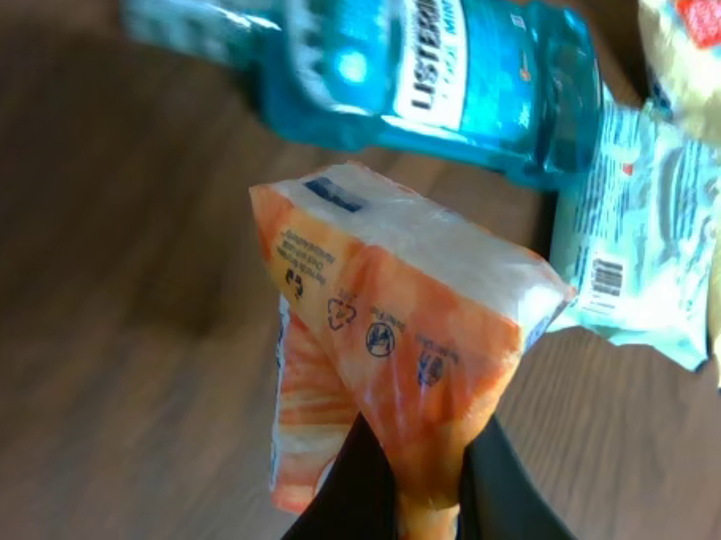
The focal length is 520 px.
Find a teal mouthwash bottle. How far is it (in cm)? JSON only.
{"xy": [396, 59], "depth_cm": 17.4}
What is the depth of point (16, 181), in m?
0.150
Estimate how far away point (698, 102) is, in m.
0.262
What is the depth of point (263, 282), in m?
0.179
